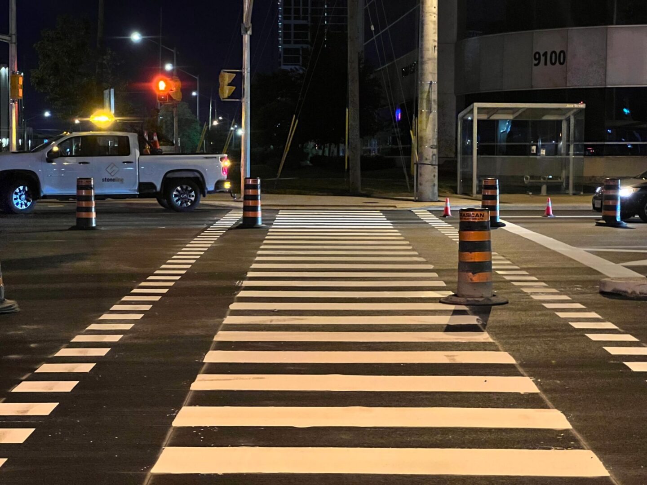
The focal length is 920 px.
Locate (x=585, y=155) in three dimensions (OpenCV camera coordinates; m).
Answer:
(11.80, -3.94, 41.44)

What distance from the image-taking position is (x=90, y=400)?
243 inches

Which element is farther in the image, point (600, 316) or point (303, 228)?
point (303, 228)

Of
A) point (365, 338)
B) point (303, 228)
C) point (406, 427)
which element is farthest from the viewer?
point (303, 228)

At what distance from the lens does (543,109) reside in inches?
1254

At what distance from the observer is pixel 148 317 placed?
30.3ft

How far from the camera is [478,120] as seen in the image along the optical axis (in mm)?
35344

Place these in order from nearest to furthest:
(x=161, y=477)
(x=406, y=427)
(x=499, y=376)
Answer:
(x=161, y=477), (x=406, y=427), (x=499, y=376)

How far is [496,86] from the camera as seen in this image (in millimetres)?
44781

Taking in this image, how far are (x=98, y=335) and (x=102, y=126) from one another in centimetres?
2558

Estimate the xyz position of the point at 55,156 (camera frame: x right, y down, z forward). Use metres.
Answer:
(-6.59, -2.12, 22.56)

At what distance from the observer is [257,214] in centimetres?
1894

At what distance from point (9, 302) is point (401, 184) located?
29.5 metres

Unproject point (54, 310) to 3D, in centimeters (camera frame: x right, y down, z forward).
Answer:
(-283, 71, 964)

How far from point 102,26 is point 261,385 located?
38.1 m

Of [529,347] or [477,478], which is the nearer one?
[477,478]

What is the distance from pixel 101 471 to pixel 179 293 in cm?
598

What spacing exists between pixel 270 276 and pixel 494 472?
7.51 m

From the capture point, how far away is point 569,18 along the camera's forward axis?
1655 inches

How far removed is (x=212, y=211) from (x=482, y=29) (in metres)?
26.2

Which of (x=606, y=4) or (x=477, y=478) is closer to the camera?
(x=477, y=478)

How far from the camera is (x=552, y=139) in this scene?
34062 mm

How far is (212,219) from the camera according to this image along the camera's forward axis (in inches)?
838
